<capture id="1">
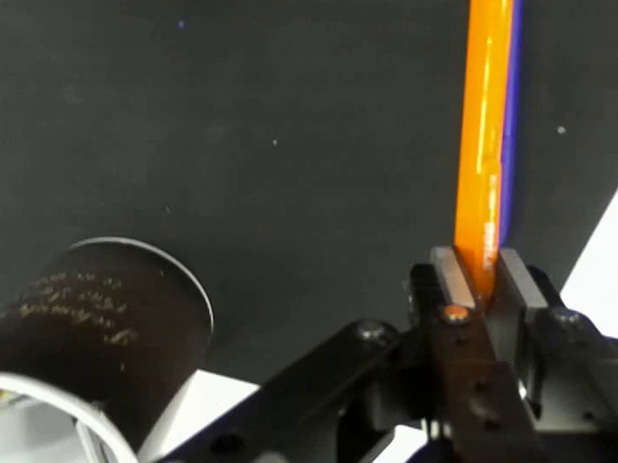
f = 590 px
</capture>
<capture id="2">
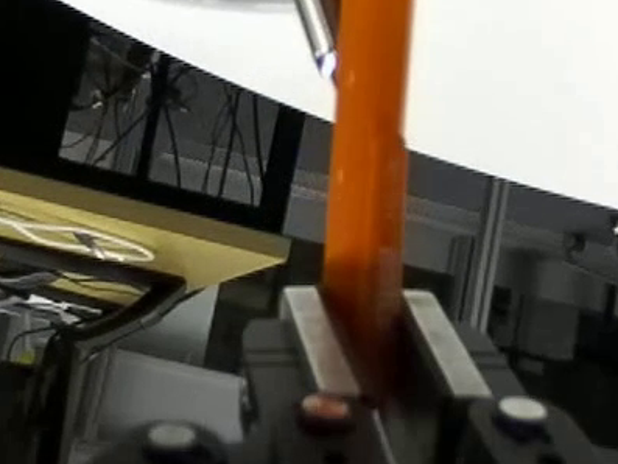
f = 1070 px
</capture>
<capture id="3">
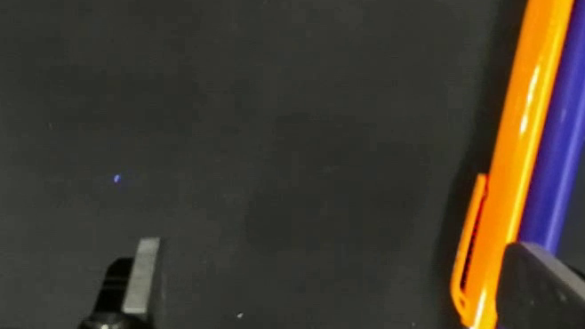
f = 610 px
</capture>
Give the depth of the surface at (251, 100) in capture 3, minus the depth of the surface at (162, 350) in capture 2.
-370.5 centimetres

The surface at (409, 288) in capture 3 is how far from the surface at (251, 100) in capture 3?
7.6 centimetres

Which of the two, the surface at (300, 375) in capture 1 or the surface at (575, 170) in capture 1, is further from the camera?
the surface at (575, 170) in capture 1

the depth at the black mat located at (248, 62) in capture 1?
23.8 centimetres

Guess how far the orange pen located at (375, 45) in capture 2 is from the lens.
15.1 centimetres

